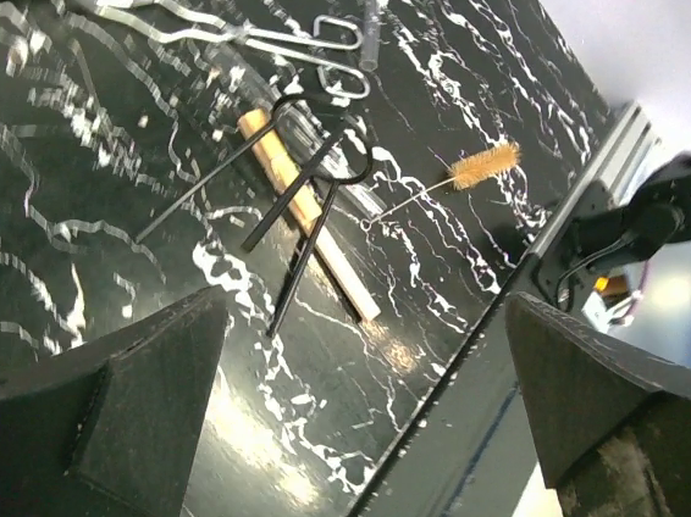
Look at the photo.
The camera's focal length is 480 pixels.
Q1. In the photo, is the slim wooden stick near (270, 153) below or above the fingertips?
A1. In the photo, the slim wooden stick near (270, 153) is above the fingertips.

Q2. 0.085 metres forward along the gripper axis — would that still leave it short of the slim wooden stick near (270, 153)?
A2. yep

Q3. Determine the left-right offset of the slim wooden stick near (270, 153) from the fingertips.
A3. 2.9 inches left, more or less.

